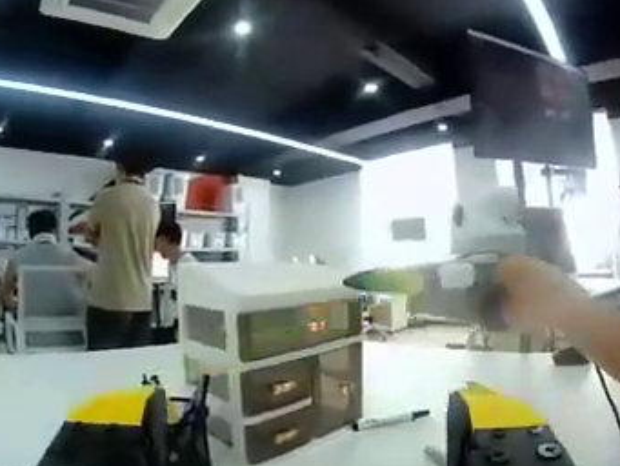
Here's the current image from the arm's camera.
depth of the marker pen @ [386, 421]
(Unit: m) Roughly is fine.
approximately 0.5 m

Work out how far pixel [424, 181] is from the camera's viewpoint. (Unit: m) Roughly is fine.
approximately 5.4 m

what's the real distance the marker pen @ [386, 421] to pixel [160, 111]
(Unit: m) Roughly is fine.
approximately 3.9 m

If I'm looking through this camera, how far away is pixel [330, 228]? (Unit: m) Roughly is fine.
approximately 5.9 m

